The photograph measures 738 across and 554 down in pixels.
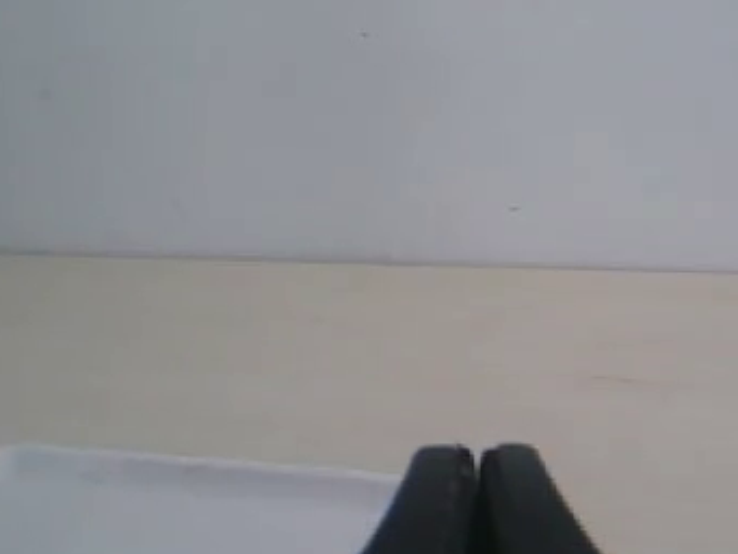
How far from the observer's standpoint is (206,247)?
79.4 centimetres

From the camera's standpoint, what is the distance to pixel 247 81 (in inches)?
28.43

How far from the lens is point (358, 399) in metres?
0.596

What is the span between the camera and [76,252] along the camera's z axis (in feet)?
2.699

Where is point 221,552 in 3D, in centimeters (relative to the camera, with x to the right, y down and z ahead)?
(-6.4, 12.1, 48.7)

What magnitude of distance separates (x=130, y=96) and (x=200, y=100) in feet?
0.165

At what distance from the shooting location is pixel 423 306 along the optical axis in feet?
2.260

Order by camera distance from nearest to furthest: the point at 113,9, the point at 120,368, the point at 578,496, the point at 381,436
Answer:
the point at 578,496, the point at 381,436, the point at 120,368, the point at 113,9

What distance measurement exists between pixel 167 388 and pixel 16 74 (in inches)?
11.05

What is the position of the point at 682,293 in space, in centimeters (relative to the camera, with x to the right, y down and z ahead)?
(20.1, 1.1, 67.2)

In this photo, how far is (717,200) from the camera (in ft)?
2.204

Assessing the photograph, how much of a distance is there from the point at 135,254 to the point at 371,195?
192mm

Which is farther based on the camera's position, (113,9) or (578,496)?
(113,9)

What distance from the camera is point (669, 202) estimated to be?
681mm

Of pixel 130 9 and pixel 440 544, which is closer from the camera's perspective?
pixel 440 544

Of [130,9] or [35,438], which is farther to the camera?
[130,9]

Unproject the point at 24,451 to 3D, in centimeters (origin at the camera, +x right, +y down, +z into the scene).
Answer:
(-17.3, 8.8, 56.8)

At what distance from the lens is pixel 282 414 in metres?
0.590

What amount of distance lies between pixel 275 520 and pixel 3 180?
42.5 centimetres

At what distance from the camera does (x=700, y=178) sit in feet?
2.192

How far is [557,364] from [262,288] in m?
0.224

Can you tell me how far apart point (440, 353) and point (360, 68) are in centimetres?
19.9

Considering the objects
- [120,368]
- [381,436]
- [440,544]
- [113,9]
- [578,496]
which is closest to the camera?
[440,544]
